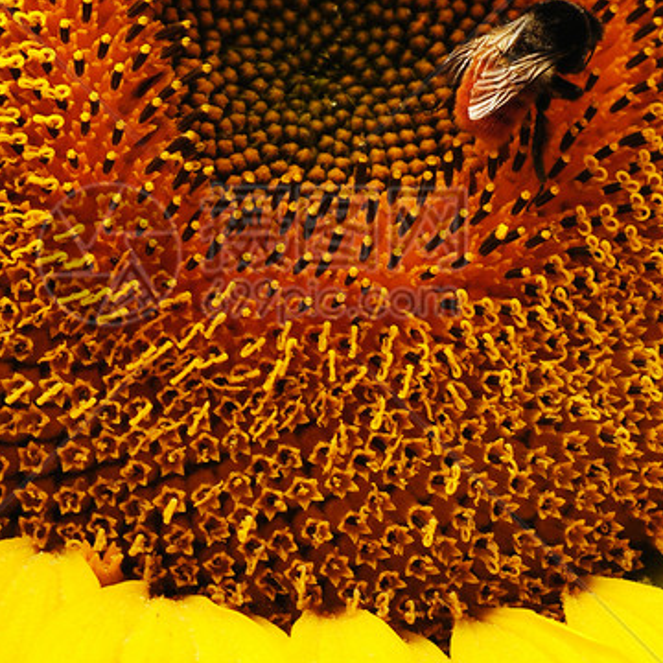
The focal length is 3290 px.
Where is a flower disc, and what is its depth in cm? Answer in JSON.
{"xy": [280, 127], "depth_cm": 37.0}
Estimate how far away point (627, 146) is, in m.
0.38
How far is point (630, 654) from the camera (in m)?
0.35
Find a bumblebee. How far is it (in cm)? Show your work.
Pixel: (522, 72)
Opposite edges: (470, 137), (579, 6)
Size in the image = sqrt((579 - 470)^2 + (137 - 6)^2) = 170 px
Actual size ≈ 1.9 cm
Distance = focal length * actual size / size in the image = 3290 * 1.9 / 170 = 36.8 cm
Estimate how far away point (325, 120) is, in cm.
37.3
